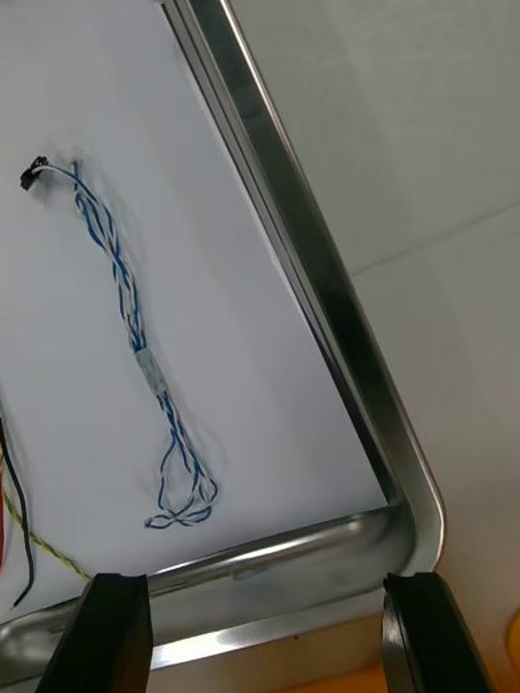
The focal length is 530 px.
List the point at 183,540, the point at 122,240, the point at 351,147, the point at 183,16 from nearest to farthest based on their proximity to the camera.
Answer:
the point at 183,16 → the point at 351,147 → the point at 122,240 → the point at 183,540

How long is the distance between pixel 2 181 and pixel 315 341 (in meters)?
0.14

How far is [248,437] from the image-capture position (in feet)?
0.71

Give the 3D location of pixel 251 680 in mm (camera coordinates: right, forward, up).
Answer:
(-4, 252, -159)

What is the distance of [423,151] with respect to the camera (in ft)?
0.59

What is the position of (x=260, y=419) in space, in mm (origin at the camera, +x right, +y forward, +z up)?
(0, 214, -29)

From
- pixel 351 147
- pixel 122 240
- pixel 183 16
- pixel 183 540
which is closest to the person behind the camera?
pixel 183 16

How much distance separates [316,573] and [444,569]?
57 mm

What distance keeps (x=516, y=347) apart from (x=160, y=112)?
157mm

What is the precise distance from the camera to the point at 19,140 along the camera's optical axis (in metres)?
0.20

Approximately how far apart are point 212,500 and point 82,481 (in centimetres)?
6.1

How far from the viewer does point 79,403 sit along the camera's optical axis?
0.23 meters

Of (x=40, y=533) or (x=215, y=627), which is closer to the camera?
(x=215, y=627)

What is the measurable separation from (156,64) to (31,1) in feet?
0.17

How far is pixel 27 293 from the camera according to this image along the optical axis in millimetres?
220

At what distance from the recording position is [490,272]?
187 millimetres

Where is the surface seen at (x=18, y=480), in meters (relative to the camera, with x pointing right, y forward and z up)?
(-0.112, 0.245, -0.062)

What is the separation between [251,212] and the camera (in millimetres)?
194

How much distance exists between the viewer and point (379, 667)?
23.6cm

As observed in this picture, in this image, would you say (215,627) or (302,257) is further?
(215,627)

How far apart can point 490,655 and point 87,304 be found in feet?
0.75

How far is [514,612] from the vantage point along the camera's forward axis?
0.720 ft

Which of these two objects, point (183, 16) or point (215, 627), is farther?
point (215, 627)
